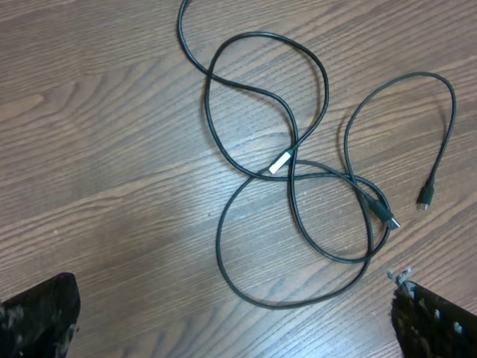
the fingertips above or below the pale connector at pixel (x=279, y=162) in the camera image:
below
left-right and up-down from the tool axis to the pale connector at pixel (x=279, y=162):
right: 4.4 cm and down: 7.1 cm
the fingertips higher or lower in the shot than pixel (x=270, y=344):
higher
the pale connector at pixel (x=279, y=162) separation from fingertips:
27.7 cm
